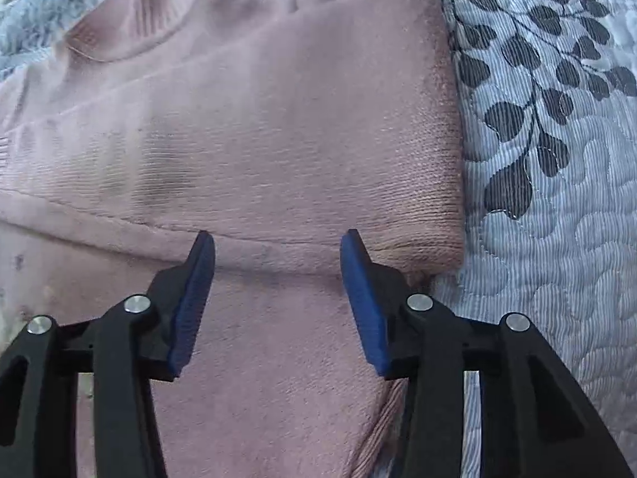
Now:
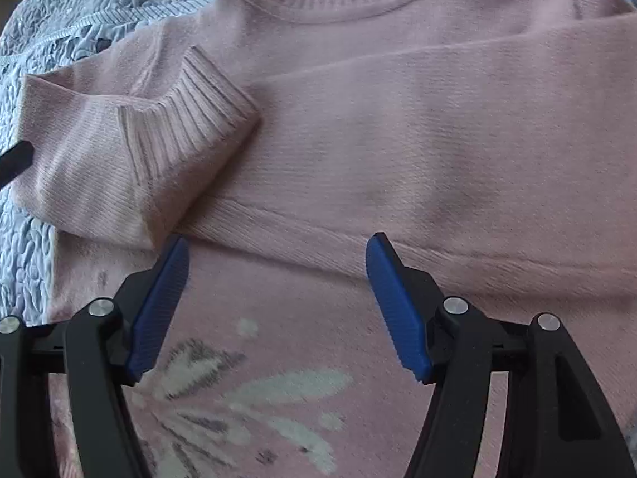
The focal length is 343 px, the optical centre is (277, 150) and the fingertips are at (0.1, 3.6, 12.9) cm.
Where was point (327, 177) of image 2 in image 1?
[93, 176]
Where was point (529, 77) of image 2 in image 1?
[232, 78]
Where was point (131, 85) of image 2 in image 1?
[3, 119]
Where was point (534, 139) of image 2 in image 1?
[230, 130]
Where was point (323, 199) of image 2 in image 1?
[89, 193]
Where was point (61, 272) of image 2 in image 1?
out of view
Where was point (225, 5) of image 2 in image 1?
[58, 52]
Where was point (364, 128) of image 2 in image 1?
[115, 137]
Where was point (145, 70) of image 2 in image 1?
[12, 107]
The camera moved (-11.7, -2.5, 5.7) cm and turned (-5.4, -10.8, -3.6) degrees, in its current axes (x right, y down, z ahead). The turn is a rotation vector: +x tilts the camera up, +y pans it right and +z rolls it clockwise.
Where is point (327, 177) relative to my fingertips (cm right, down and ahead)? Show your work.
Match in image 1: (93, 176)
Lens distortion: too large to triangulate
Estimated depth ≈ 18.8 cm
Right of the camera = (x - centre x) × depth / focal length = (327 - 277) × 18.8 / 343 = 2.7 cm
Down from the camera = (y - centre y) × depth / focal length = (177 - 150) × 18.8 / 343 = 1.5 cm
From the fingertips = (right, down, depth) - fingertips = (2.7, 1.5, 18.8) - (0.1, 3.6, 12.9) = (2.6, -2.1, 5.9) cm
Between the fingers? no
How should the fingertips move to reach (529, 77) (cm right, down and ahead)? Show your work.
Match in image 1: (232, 78)
Lens distortion: too large to triangulate
Estimated depth ≈ 14.0 cm
Right of the camera ≈ 13.1 cm
Down from the camera ≈ -3.8 cm
From the fingertips = (right, down, depth) - fingertips = (13.1, -3.8, 14.0) - (0.1, 3.6, 12.9) = (13.0, -7.4, 1.1) cm
Between the fingers? no
